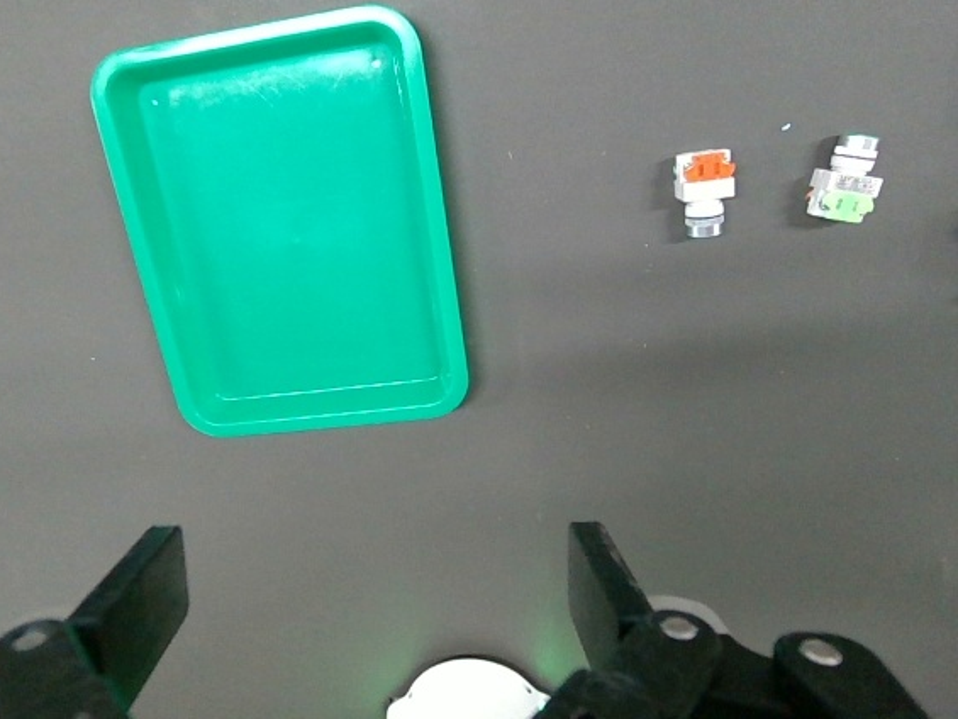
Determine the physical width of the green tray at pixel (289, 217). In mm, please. 261 millimetres wide.
